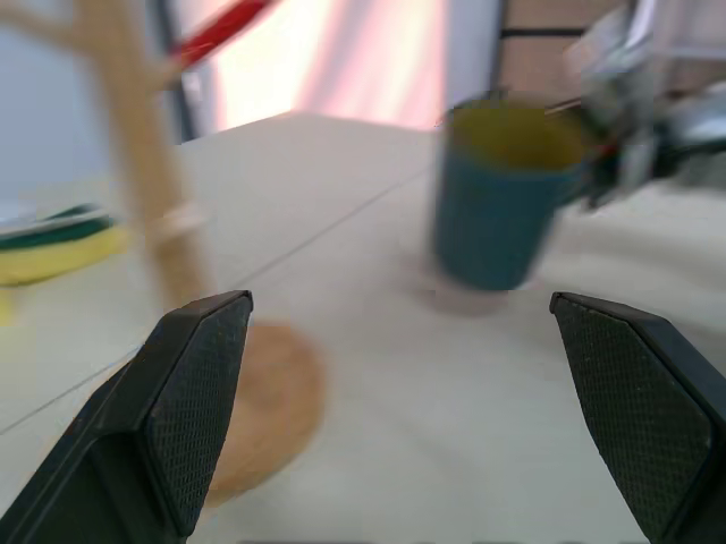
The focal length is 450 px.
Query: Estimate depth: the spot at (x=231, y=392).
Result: Around 0.088 m.
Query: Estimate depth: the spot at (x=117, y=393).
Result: Around 0.062 m.
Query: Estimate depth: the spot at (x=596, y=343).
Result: Around 0.084 m.
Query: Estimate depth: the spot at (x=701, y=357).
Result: Around 0.068 m.
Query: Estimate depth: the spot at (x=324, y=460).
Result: Around 0.228 m.
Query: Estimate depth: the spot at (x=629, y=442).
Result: Around 0.073 m.
